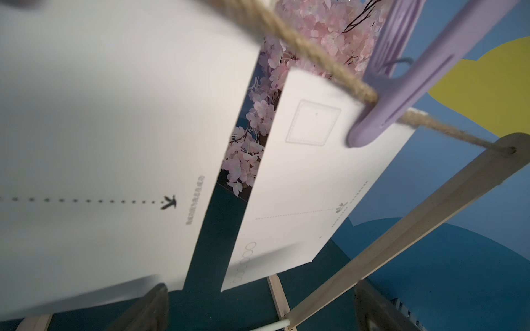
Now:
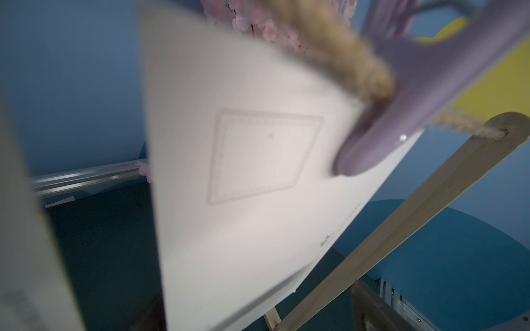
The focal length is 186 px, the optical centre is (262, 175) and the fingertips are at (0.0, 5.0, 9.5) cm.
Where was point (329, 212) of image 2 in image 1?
[342, 181]
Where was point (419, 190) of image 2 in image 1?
[432, 196]
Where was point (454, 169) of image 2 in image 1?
[465, 179]
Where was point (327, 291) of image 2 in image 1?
[337, 285]
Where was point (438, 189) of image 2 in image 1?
[449, 196]
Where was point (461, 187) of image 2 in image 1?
[470, 196]
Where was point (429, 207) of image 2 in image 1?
[440, 212]
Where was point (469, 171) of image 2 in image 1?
[478, 182]
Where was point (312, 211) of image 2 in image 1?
[330, 174]
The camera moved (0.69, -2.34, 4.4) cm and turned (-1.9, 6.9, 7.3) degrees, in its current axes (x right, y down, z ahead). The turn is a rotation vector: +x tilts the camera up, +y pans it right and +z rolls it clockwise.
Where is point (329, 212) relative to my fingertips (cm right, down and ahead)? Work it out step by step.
In image 1: (342, 181)
Lens distortion: small
Without the rotation = (342, 181) rotated by (1.9, -6.9, -7.3) degrees = (316, 166)
Parallax in y = 166 - 212 = -46 px
Pixels from centre = 166 - 175 = -9 px
Depth = (focal length * move down - pixels from centre * move ahead) / parallax = (186 * (-2.34) - (-9) * 4.4) / (-46) = (-435.24 - (-39.6)) / (-46) = -395.64 / (-46) = 8.6 cm
Right of the camera = (x - centre x) * depth / focal length = (329 - 262) * 8.6 / 186 = 3.1 cm
Down from the camera = (y - centre y) * depth / focal length = (212 - 175) * 8.6 / 186 = 1.7 cm
Offset = (right, down, depth) - fingertips = (3.1, 1.7, 8.6) - (0.0, 5.0, 9.5) = (3.1, -3.3, -0.9) cm
If I closed now, would that point be between the fingertips? no
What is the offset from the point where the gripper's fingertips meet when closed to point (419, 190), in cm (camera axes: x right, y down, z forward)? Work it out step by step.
In image 1: (432, 196)
Lens distortion: small
Without the rotation = (432, 196) rotated by (1.9, -6.9, -7.3) degrees = (395, 170)
Parallax in x = 395 - 419 = -24 px
Pixels from centre = 395 - 262 = 133 px
Depth = (focal length * move right - pixels from centre * move ahead) / parallax = (186 * 0.69 - 133 * 4.4) / (-24) = (128.34 - 585.2) / (-24) = -456.86 / (-24) = 19.0 cm
Right of the camera ~ 16.2 cm
Down from the camera ~ 1.3 cm
Offset = (right, down, depth) - fingertips = (16.2, 1.3, 19.0) - (0.0, 5.0, 9.5) = (16.2, -3.7, 9.5) cm
If I closed now, would that point be between the fingertips? no
